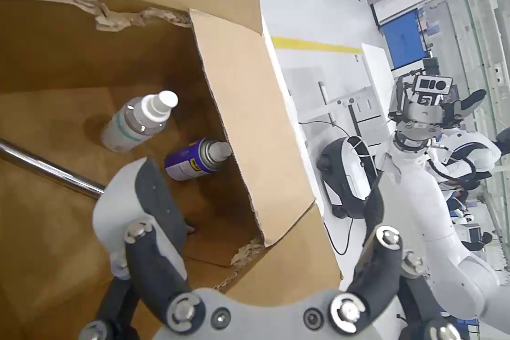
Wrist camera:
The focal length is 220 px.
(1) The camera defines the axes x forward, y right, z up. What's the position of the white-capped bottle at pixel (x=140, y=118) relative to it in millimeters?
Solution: (205, -119, 43)
